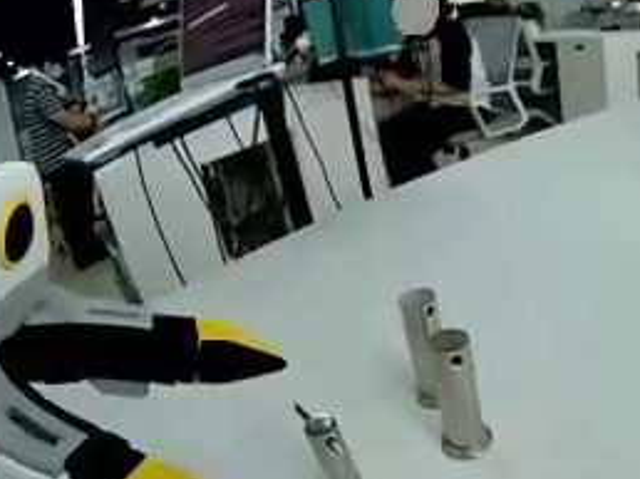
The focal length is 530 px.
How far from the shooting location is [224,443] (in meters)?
0.295

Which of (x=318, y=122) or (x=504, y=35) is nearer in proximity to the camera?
(x=318, y=122)

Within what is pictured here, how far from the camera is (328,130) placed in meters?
2.093

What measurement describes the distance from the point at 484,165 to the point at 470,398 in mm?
493

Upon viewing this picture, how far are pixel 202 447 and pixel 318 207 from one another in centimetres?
191.8

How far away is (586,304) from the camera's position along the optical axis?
0.321 meters

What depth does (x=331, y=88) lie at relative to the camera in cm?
206.7

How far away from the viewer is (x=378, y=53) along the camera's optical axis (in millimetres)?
1723

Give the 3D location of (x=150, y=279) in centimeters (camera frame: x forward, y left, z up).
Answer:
(195.6, 66.5, -13.5)

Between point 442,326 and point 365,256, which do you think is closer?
point 442,326

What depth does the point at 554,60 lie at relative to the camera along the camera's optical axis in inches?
127.21

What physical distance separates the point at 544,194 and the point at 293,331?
1.009 feet

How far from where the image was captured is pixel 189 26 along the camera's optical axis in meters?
0.807

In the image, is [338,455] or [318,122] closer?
[338,455]

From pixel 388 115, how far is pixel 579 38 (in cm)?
155.0

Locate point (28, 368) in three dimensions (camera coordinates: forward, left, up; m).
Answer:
(0.199, 0.131, -0.049)

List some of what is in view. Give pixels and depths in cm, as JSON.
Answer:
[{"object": "pins", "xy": [442, 368], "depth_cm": 21.7}]

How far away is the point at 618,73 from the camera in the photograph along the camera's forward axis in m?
2.899
